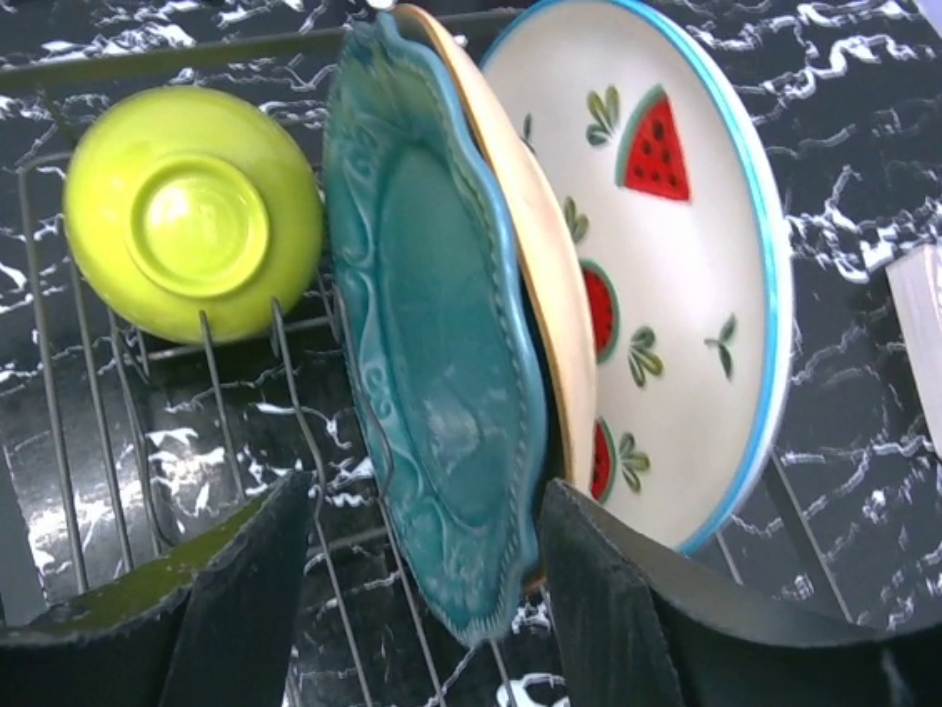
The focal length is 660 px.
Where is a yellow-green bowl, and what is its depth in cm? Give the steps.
Location: (194, 207)
Opposite edges: (64, 215), (320, 215)
Apparent size = 320 - 64 = 256 px
Real size ≈ 9.9 cm
Distance = focal length · real size / apparent size = 660 · 9.9 / 256 = 25.5 cm
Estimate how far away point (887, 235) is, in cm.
43.0
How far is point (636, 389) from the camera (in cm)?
22.9
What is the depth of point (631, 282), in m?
0.222
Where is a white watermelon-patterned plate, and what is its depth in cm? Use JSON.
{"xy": [639, 132], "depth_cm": 20.4}
